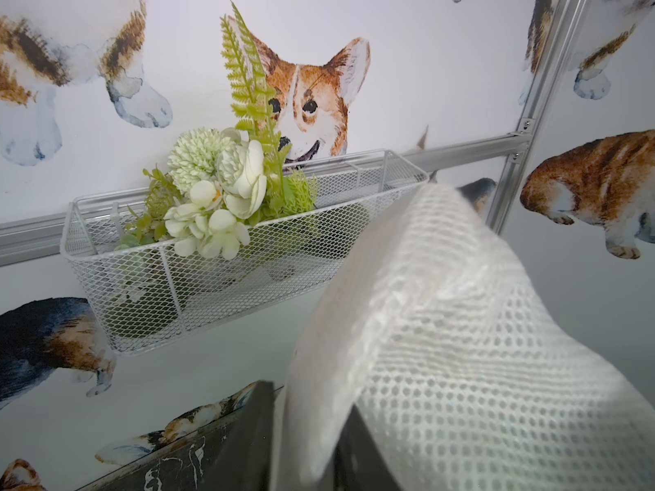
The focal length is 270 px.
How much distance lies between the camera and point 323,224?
292 mm

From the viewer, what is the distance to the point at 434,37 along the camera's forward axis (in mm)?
439

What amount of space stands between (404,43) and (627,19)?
0.41 metres

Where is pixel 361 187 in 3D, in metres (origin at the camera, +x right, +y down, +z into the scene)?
(0.049, -0.084, 0.427)

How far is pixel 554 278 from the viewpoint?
0.70 meters

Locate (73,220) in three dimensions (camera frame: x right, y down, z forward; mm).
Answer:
(-230, -22, 227)

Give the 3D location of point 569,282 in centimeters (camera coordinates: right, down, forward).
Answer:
(53.8, 7.6, 67.3)

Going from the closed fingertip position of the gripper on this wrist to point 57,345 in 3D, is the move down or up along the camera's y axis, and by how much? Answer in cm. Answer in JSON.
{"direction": "down", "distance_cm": 6.8}

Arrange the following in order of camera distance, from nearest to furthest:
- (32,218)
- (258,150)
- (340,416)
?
(340,416) < (258,150) < (32,218)

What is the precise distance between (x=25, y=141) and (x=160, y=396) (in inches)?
15.06

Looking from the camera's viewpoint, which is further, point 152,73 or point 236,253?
point 152,73

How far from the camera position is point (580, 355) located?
5.34 inches

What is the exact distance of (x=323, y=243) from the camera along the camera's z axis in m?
0.31

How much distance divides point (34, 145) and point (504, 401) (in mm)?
393

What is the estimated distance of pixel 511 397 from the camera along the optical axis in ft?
0.38

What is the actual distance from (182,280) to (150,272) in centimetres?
2.6

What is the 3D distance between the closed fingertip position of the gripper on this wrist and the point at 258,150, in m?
0.16

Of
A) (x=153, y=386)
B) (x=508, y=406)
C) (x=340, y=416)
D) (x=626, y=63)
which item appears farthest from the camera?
(x=626, y=63)

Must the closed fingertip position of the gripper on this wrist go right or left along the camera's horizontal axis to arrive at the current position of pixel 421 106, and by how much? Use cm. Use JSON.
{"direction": "right", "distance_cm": 16.8}

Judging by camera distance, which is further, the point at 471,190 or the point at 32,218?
the point at 471,190

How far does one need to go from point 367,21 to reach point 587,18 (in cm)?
47.0

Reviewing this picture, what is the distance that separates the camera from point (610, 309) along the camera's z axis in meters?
0.63

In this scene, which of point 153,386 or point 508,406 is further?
point 153,386

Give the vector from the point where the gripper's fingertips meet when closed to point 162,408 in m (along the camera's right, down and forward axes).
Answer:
(-0.270, 0.208, 0.348)

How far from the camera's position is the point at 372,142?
0.46m

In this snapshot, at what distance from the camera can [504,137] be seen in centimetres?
62.9

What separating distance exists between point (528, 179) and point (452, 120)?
0.29 metres
